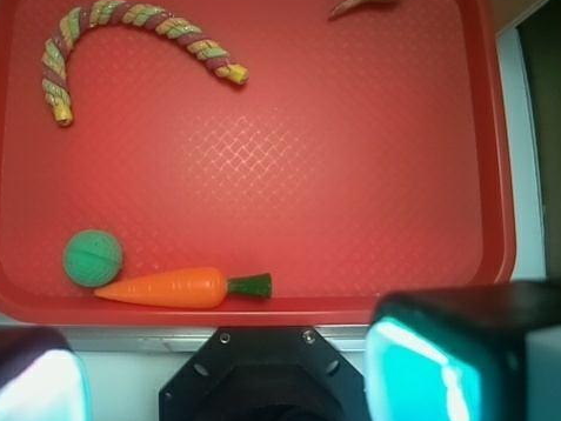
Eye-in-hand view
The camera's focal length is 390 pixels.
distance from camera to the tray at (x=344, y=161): 31.1 centimetres.
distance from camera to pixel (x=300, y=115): 31.0 centimetres.
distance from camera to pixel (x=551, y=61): 32.9 centimetres.
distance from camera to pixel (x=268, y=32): 31.3 centimetres.
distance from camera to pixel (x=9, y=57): 27.9 centimetres.
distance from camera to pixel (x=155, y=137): 29.0 centimetres.
